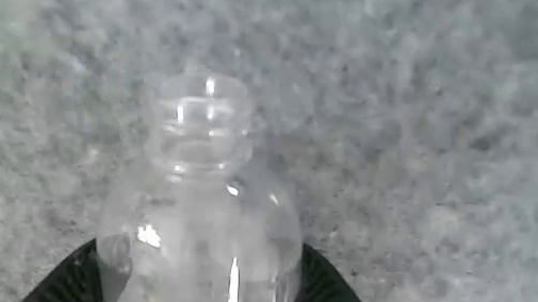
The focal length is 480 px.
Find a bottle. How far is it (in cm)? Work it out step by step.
Location: (200, 233)
Edge pixels: (97, 249), (300, 249)
Size in the image = 300 - 97 = 203 px
Real size ~ 5.1 cm
Distance = focal length * real size / size in the image = 480 * 5.1 / 203 = 12.1 cm
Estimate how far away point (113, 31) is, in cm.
10.4
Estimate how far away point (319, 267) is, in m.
0.116
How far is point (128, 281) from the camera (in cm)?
12.3
